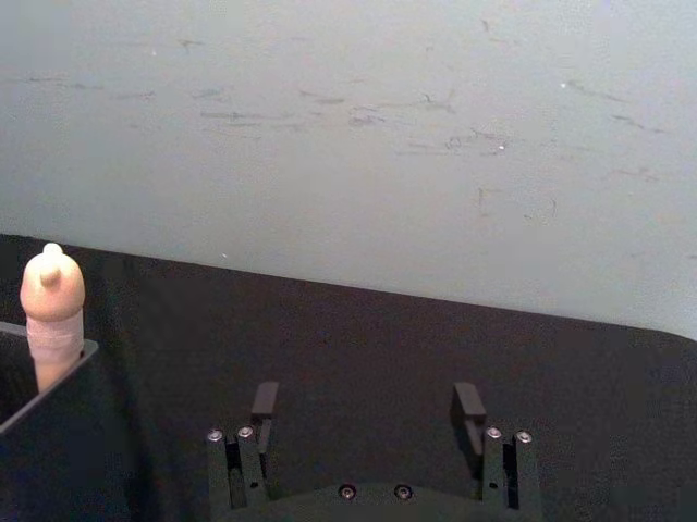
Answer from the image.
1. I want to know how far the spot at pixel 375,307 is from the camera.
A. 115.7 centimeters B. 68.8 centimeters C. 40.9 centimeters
C
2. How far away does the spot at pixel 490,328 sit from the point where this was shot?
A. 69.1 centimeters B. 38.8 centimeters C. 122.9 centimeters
B
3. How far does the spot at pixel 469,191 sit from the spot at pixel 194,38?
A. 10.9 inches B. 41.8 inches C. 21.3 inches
A
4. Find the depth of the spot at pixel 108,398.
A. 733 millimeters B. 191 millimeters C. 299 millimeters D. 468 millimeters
C
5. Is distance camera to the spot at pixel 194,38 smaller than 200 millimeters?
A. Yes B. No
B
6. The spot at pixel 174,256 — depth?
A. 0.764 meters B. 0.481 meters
B
